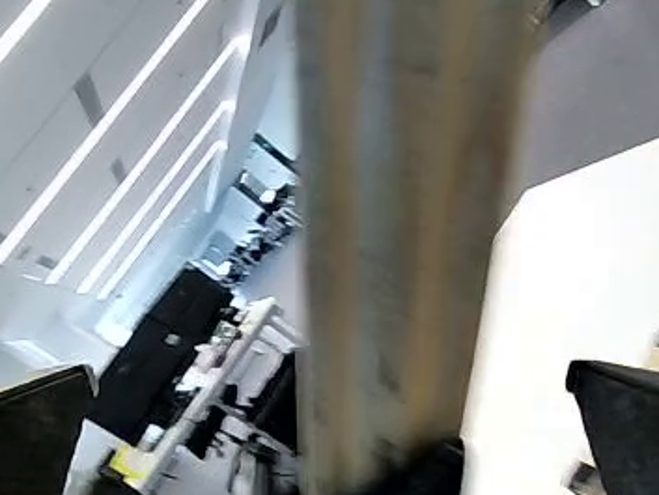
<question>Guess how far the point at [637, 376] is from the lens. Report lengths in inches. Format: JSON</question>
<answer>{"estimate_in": 3.1}</answer>
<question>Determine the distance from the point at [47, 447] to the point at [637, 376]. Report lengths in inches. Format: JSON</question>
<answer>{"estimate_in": 3.4}</answer>
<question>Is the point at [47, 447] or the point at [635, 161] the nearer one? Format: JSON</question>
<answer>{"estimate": "point at [47, 447]"}</answer>
